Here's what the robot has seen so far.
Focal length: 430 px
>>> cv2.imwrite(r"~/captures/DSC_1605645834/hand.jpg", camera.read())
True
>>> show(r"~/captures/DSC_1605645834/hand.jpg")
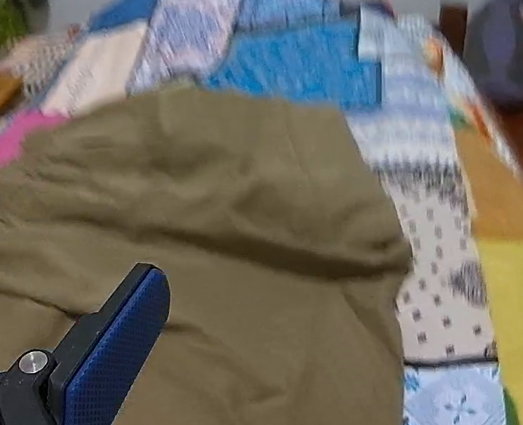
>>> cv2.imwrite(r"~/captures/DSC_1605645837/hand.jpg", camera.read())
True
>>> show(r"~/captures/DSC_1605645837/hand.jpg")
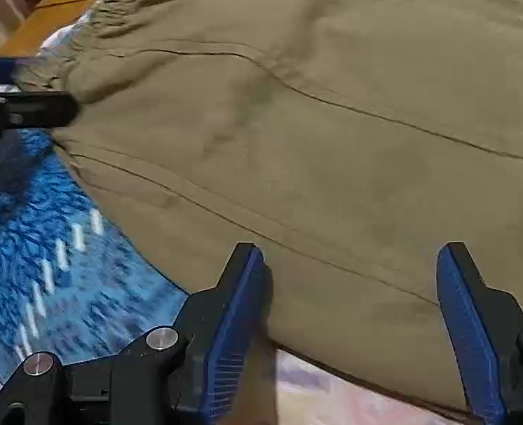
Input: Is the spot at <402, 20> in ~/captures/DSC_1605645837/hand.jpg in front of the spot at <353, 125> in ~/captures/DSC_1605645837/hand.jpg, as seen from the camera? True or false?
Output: False
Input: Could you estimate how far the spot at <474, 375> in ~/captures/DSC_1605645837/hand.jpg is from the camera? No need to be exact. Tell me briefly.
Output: Somewhere near 0.07 m.
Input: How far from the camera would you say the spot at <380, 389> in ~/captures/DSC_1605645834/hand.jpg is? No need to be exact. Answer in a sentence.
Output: I'd say 0.24 m.
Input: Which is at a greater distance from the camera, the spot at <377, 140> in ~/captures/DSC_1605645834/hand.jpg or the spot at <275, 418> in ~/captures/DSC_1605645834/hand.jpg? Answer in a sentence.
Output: It would be the spot at <377, 140> in ~/captures/DSC_1605645834/hand.jpg.
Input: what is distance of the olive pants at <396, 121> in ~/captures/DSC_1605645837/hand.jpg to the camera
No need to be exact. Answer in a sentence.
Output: I'd say 0.15 m.
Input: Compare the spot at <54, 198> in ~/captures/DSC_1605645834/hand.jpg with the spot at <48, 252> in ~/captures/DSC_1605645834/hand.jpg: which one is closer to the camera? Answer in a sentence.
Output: The spot at <48, 252> in ~/captures/DSC_1605645834/hand.jpg is closer.
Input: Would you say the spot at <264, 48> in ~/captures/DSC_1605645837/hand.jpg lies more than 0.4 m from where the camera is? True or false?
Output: False
